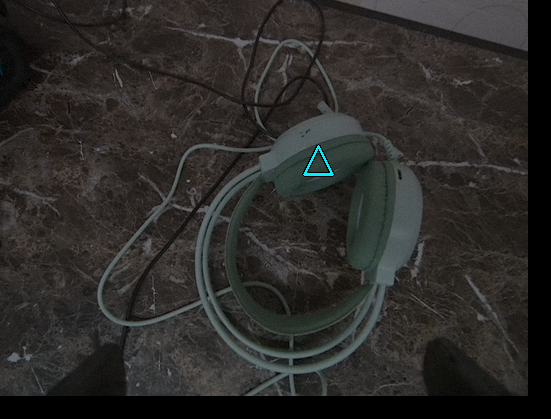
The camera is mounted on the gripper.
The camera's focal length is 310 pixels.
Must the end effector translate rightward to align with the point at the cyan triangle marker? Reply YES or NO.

YES

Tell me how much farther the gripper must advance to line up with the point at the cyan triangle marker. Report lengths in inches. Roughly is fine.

7 in

